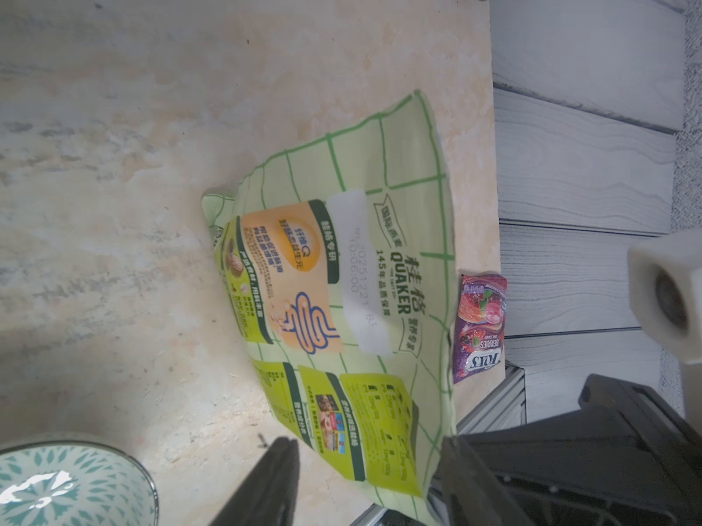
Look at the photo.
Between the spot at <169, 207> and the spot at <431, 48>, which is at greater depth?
spot at <431, 48>
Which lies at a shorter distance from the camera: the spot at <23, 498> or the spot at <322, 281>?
spot at <322, 281>
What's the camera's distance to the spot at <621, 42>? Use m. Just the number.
0.398
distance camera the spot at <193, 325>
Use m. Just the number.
0.237
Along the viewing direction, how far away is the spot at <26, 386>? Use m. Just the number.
0.185
